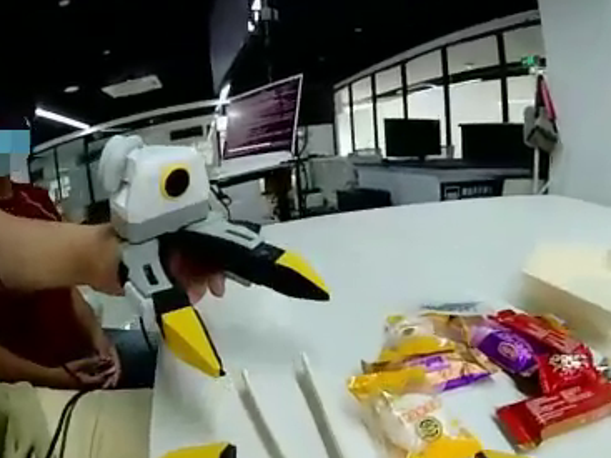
What depth would a depth sensor at the camera report for point column 525, row 170 (inches)? Tell me briefly.
=> Point column 525, row 170 appears at a camera distance of 90.8 in.
Give the depth of point column 387, row 405 relative to the camera. Give it in inches. Tell me briefly.
=> The camera sees point column 387, row 405 at a depth of 6.4 in.
Need depth of point column 398, row 330 from the camera. Give it in inches. Tell me briefly.
=> Point column 398, row 330 appears at a camera distance of 9.3 in.
What's the depth to point column 473, row 237 (inches)? Tell me briefly.
=> Point column 473, row 237 has a depth from the camera of 20.8 in.
